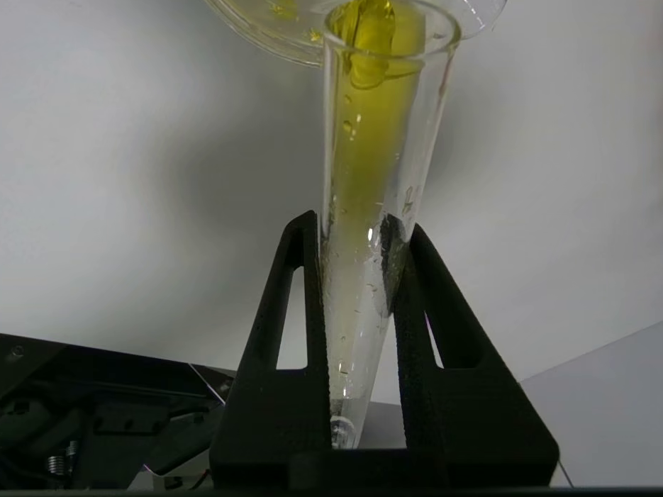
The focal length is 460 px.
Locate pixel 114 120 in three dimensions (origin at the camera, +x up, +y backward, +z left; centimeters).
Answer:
(4.6, -15.9, 7.7)

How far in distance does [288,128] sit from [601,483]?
0.73 metres

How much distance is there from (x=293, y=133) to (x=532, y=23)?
0.10 m

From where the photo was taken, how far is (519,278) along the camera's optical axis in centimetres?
38.6

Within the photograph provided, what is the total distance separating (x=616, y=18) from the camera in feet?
0.62

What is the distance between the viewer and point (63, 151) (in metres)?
0.16

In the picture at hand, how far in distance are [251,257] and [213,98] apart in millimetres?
104

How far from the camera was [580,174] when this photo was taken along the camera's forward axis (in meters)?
0.28

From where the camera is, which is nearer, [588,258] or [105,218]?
[105,218]

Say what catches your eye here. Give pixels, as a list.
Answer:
- tube (373, 169)
- clear glass container (262, 28)

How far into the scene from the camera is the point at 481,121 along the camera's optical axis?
0.712ft

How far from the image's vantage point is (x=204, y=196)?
7.97 inches

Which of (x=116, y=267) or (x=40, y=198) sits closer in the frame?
(x=40, y=198)

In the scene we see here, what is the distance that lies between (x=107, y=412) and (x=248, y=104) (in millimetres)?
336

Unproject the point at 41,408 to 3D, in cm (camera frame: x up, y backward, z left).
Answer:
(-12.8, -35.6, 23.2)

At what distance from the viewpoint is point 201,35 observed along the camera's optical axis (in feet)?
0.48

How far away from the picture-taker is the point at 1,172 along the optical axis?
0.16 metres

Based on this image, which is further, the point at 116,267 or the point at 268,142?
the point at 116,267
